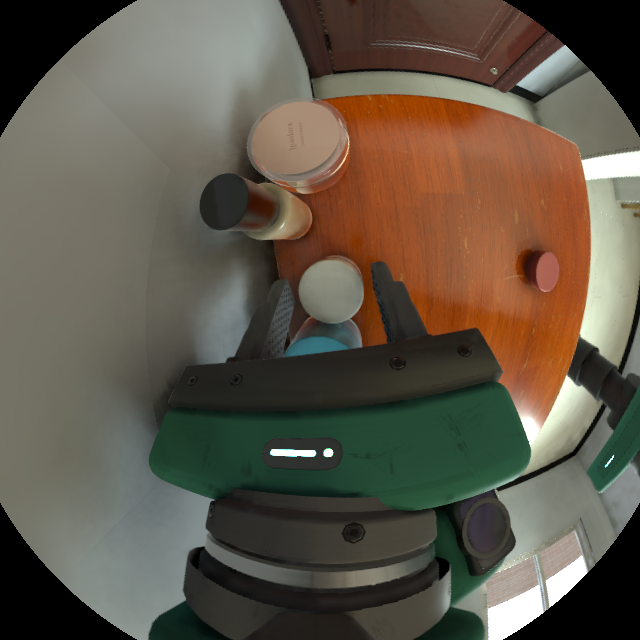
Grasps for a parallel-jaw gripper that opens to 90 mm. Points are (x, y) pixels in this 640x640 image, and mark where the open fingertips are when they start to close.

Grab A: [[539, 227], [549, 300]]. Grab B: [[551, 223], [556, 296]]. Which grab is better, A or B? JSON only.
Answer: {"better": "A", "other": "misses"}

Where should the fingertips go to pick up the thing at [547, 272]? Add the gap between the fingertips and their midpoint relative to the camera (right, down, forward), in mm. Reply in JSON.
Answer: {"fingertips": [[534, 297], [542, 240]], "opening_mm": 60, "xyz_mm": [223, -52, 143]}

